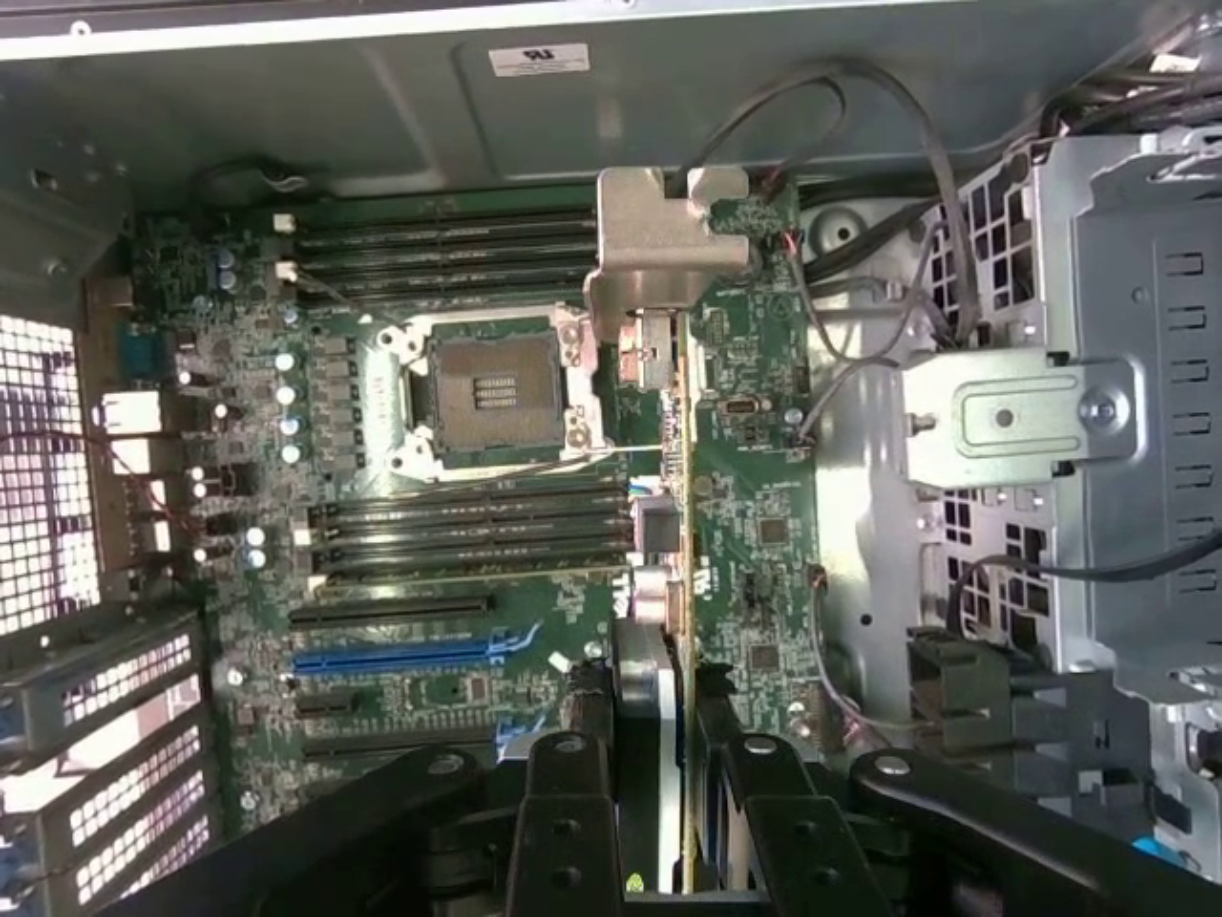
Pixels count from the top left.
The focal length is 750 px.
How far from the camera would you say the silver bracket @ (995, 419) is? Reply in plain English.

26.6 cm.

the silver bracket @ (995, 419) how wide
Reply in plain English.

Probably around 4.7 cm.

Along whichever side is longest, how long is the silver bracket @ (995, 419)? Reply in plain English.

8.4 cm end to end.

